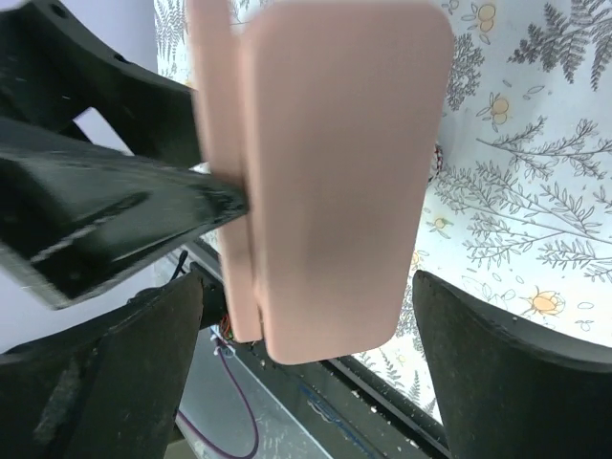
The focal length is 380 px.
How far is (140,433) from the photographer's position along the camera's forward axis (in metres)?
0.095

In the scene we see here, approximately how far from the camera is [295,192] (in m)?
0.133

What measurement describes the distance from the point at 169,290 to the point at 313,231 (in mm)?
56

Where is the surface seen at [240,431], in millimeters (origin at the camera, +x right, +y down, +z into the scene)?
(-126, 360, 676)

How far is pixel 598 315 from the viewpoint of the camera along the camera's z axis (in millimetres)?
227

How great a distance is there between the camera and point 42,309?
0.726 m

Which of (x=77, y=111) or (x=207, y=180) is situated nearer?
(x=207, y=180)

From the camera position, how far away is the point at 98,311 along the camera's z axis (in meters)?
0.802

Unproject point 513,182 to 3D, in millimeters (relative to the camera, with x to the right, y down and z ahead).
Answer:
(135, -34, 248)

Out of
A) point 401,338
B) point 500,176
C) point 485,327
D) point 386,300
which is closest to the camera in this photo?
point 485,327

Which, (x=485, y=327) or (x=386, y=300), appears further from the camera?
(x=386, y=300)

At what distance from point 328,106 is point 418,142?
1.44 inches

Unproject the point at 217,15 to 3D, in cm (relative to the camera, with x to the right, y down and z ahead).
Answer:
(-2.7, -6.4, 10.9)

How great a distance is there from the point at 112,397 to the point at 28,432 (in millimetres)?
22

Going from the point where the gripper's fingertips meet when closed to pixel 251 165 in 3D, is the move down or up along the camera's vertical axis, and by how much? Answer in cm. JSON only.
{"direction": "up", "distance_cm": 4.2}

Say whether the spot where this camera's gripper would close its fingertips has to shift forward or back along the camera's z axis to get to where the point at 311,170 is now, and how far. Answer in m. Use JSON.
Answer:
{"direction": "back", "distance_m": 0.020}

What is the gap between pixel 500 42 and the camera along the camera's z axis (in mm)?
236

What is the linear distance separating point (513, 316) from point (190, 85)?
56.8 centimetres

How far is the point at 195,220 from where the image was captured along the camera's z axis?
14.1cm

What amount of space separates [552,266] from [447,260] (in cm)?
7.4

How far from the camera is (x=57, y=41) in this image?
0.175 m

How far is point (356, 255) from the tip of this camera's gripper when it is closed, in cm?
2.4

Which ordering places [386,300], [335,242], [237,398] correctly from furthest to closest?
[237,398], [386,300], [335,242]

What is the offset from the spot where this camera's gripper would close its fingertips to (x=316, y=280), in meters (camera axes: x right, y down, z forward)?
(0.004, 0.001, 0.010)

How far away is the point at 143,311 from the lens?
0.330 ft

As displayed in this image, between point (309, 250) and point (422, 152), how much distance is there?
0.184ft
